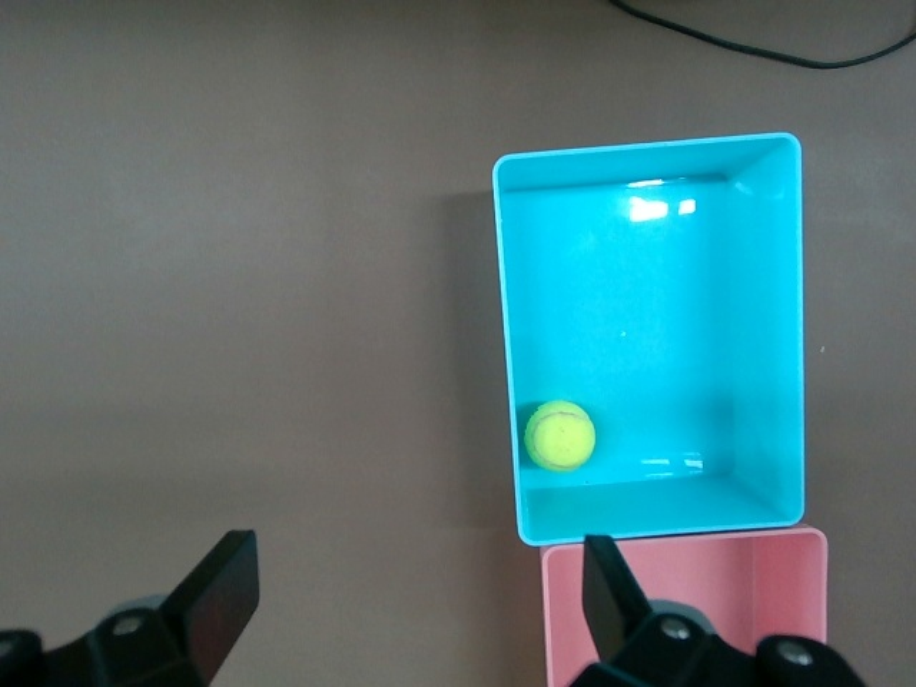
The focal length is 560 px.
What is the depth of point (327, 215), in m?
0.525
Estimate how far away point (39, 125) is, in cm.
51.7
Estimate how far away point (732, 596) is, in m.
0.566
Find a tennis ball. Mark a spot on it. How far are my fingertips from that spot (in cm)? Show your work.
Where the fingertips would meet: pixel (425, 547), depth: about 16.4 cm
Tennis ball: pixel (558, 430), depth: about 49.4 cm
Forward = object depth - fingertip depth = 49.4 - 16.4 = 33.0 cm
Right of the fingertips: about 9.7 cm
Down from the fingertips: about 1.5 cm
Total distance = sqrt(forward^2 + right^2 + down^2) = sqrt(33.0^2 + 9.7^2 + 1.5^2) = 34.4 cm
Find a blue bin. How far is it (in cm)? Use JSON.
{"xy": [650, 256], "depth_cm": 52.8}
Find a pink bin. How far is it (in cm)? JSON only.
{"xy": [759, 583], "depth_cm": 55.3}
